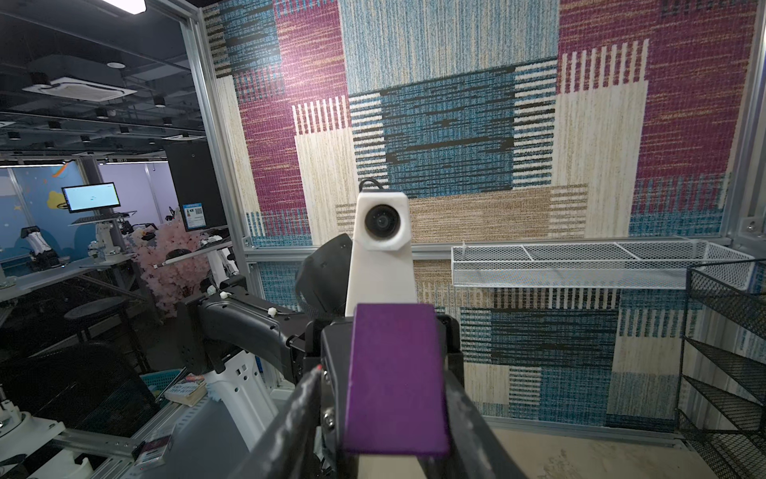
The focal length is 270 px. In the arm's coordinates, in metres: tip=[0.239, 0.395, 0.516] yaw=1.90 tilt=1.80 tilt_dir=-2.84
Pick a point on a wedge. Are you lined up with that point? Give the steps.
Wedge: at (394, 373)
Spot straight below the gripper: (375, 389)
Gap right in the image: about 0.007 m
Gap up in the image: about -0.007 m, after correcting for the viewing angle (in raw pixels, the point is above the landing spot)
Image right, in the arm's axes = (cos(yaw), sin(yaw)) = (cos(1.90), sin(1.90)) = (-0.323, 0.946)
Image up, in the arm's axes = (-sin(yaw), cos(yaw)) = (-0.946, -0.323)
Move = gap right * image right + gap up * image up = 0.007 * (-0.323, 0.946) + (-0.007) * (-0.946, -0.323) = (0.004, 0.009) m
Goal = tip + move = (0.239, 0.395) + (0.004, 0.009) = (0.243, 0.404) m
Length of the move = sqrt(0.004^2 + 0.009^2) = 0.010 m
Lined up (within 0.02 m)? 0.010 < 0.02, so yes
